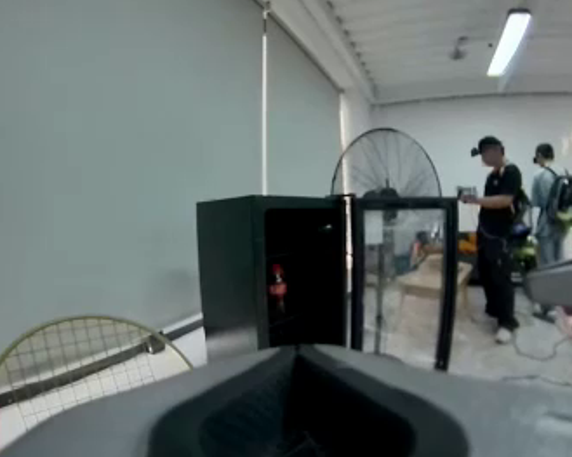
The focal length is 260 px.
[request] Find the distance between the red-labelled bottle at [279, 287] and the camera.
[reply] The depth is 871 mm.
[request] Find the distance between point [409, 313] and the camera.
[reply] The depth is 975 mm.
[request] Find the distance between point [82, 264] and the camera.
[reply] The depth is 790 mm.
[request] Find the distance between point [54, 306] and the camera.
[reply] The depth is 699 mm.
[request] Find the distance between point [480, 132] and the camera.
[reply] The depth is 3206 mm.
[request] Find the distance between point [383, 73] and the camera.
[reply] The depth is 3355 mm.
